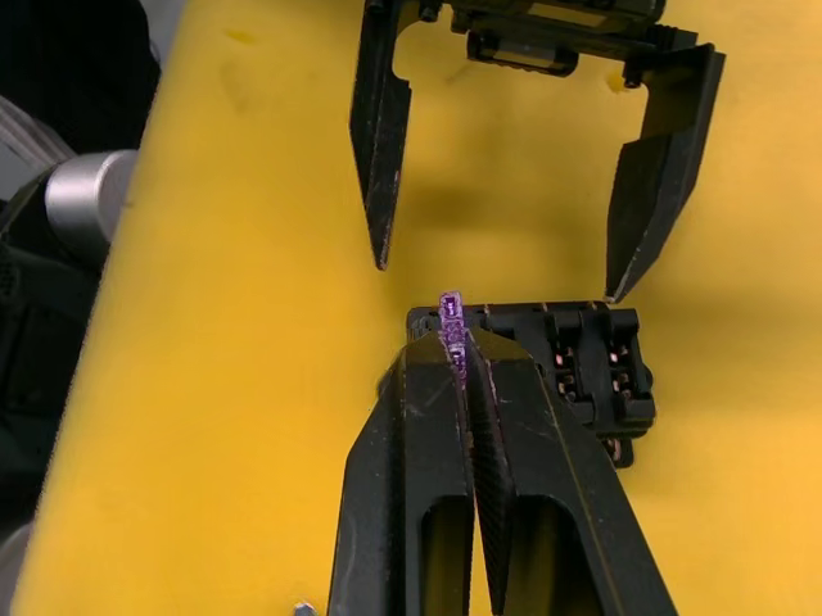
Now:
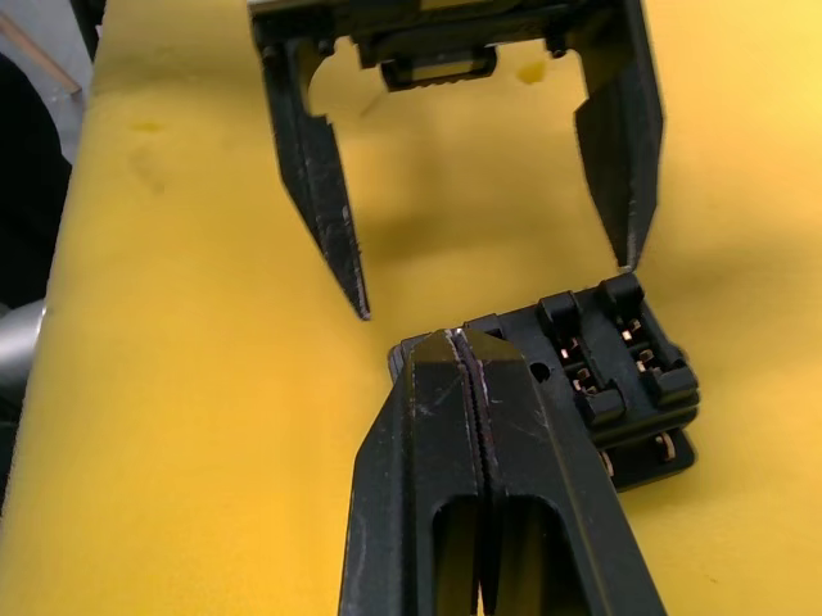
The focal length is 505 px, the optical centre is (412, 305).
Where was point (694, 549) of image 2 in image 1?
hidden
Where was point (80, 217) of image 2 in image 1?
[171, 120]
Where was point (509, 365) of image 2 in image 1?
on the gripper
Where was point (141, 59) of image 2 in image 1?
out of view
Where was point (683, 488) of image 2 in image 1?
hidden
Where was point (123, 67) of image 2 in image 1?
out of view
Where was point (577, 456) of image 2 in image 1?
on the gripper
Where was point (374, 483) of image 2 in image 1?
on the gripper
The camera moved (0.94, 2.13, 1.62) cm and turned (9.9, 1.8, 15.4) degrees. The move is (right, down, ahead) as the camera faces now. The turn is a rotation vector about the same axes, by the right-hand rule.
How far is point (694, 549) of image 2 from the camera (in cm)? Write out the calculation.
Same point in image 1: hidden, so can't triangulate
Estimated depth ≈ 11.4 cm
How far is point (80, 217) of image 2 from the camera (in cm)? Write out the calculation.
Same point in image 1: (171, 120)
Lens distortion: small
With the camera's turn undone = (171, 120) rotated by (-9.9, -1.8, -15.4) degrees = (132, 281)
Parallax in y = 281 - 217 = 64 px
Pixels from centre = 281 - 305 = -24 px
Depth = (focal length * move down - pixels from centre * move ahead) / parallax = (505 * 2.13 - (-24) * 1.62) / 64 = (1075.65 - (-38.88)) / 64 = 1114.53 / 64 = 17.4 cm
